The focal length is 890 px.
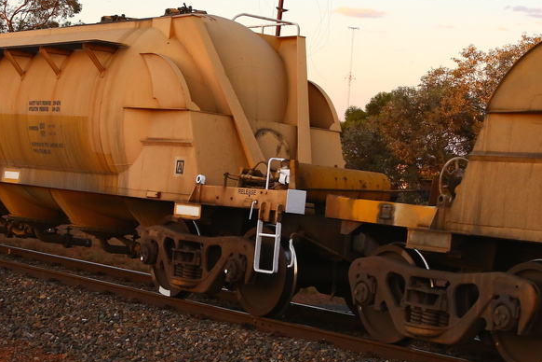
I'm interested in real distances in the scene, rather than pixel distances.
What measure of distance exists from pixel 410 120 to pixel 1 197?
15.4m

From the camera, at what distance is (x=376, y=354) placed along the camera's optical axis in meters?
9.04

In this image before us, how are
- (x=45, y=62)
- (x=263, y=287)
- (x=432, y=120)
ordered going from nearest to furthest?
1. (x=263, y=287)
2. (x=45, y=62)
3. (x=432, y=120)

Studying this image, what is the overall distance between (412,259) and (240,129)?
294 cm

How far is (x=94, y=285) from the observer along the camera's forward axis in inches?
484

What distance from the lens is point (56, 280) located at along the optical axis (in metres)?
12.6

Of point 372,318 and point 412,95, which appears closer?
point 372,318

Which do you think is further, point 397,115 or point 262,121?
point 397,115

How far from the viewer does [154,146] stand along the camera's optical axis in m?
10.9

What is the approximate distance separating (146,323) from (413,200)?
11701mm

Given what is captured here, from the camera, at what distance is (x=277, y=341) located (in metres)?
9.16

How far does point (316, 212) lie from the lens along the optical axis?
11.0 m

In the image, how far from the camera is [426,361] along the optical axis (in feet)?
28.4

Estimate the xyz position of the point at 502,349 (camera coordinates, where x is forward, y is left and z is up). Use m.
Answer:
(8.46, -2.12, -1.54)

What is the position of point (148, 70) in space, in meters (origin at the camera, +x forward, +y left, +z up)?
(10.98, 1.52, 1.37)

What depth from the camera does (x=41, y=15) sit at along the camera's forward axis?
42.8 meters

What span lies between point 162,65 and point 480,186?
171 inches

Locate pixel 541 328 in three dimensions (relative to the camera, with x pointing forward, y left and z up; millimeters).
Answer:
(7957, -2321, -1269)

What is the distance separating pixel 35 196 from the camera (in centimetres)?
1319

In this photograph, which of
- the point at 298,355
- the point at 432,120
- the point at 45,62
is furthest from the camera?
the point at 432,120

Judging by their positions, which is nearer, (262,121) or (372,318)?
(372,318)

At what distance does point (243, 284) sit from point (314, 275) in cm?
84

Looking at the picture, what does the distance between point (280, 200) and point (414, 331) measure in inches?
81.4
